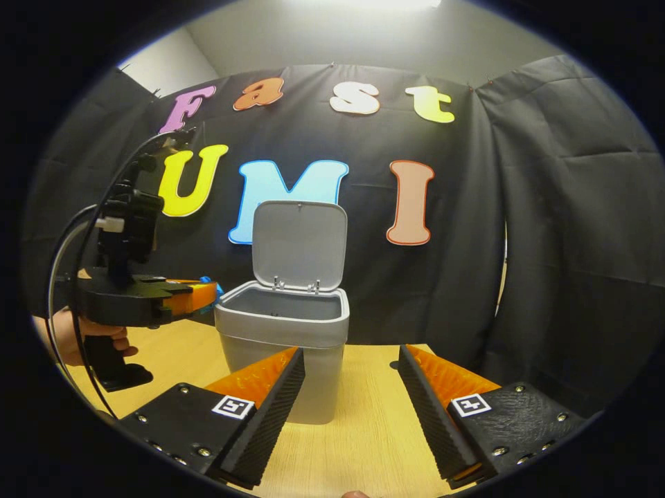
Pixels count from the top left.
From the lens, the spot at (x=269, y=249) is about 0.44 m away.
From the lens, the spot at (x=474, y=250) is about 0.63 m away.
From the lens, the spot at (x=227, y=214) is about 0.65 m away.
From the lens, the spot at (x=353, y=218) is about 0.64 m away.
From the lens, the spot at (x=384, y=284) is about 0.66 m away.
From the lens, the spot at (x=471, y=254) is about 0.63 m away.
